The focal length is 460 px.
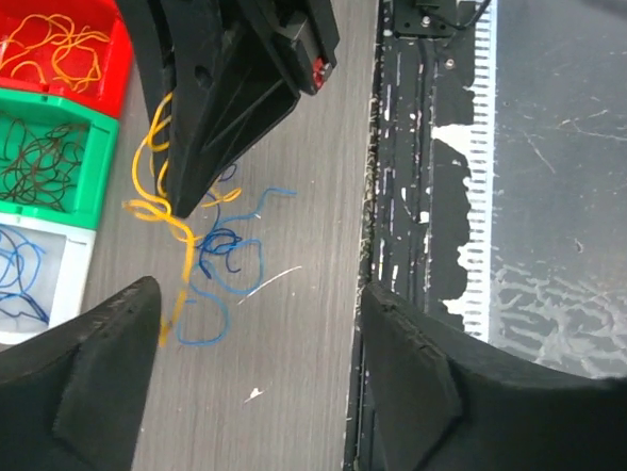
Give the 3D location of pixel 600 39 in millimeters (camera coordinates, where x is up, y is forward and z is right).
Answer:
(222, 551, 324)

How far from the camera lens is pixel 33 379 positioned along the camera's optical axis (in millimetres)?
66

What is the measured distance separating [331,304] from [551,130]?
0.31m

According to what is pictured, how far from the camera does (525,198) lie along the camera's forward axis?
0.53 m

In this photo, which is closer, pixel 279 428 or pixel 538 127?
pixel 279 428

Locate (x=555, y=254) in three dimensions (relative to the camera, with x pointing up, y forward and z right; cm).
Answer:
(-2.0, 52.6, 26.0)

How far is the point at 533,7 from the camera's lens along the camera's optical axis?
1.805 feet

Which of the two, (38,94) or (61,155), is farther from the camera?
(61,155)

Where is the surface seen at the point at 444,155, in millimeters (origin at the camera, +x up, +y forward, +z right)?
(89, 526, 143)

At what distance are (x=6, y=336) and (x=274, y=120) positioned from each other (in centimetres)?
36.2

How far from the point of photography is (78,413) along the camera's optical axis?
0.08 m

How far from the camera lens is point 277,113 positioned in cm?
21.4

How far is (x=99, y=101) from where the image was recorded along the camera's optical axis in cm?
45.8

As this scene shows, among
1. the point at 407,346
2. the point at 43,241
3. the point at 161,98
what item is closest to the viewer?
the point at 407,346

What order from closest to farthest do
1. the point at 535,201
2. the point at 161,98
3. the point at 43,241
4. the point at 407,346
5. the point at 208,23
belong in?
1. the point at 407,346
2. the point at 208,23
3. the point at 161,98
4. the point at 43,241
5. the point at 535,201

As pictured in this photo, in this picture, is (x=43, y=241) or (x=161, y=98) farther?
(x=43, y=241)

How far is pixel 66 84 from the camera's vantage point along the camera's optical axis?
50.1 cm

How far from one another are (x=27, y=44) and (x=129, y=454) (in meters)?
0.56

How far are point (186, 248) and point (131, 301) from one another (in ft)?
1.29

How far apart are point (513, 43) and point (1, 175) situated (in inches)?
23.75

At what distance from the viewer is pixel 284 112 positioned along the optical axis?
8.48 inches

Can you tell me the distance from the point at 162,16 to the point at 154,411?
17.37 inches

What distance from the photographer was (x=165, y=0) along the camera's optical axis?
139mm
